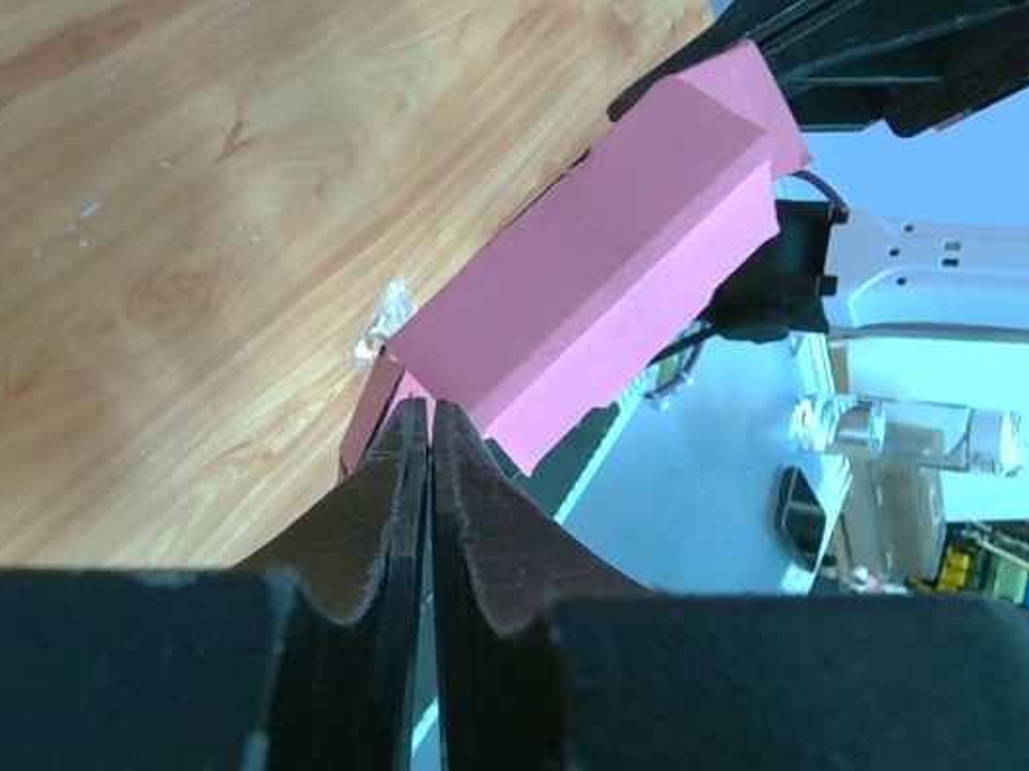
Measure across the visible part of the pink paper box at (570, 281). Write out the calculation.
Physical span ≈ 3.8 cm
Endpoints: (514, 222), (646, 361)
Apparent span = √((646 - 514)² + (361 - 222)²) = 192 px
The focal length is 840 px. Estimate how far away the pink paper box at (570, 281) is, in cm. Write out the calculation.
Depth = focal length × physical span / apparent span = 840 × 3.8 / 192 = 16.6 cm
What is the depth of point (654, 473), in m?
0.674
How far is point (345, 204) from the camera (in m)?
0.422
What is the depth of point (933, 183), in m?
0.778
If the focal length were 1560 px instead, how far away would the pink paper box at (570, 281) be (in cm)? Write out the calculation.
Depth = focal length × physical span / apparent span = 1560 × 3.8 / 192 = 30.9 cm
